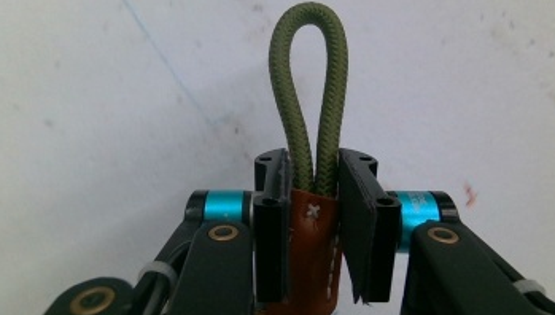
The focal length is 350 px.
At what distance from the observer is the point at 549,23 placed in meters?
0.225

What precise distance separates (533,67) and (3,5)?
0.297 meters

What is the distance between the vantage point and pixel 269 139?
0.553ft

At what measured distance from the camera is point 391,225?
75 mm

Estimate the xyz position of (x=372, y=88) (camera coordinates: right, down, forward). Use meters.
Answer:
(0.052, -0.038, 0.187)

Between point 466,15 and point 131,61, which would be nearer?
point 131,61

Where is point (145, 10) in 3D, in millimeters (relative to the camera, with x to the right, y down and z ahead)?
(-70, -78, 182)

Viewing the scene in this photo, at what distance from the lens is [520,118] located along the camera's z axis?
0.196m

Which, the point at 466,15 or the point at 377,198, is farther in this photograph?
the point at 466,15

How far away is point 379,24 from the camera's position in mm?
203

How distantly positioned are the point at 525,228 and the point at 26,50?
26.2cm

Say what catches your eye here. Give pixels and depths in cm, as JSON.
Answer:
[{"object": "brown tag", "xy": [312, 264], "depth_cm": 9.2}]

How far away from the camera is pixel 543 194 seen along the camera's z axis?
0.594 feet

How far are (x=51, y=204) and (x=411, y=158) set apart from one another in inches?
6.61

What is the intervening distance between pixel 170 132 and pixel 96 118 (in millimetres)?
34

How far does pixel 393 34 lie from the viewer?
0.202 metres

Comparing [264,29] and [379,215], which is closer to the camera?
[379,215]

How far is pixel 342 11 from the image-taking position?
202 mm
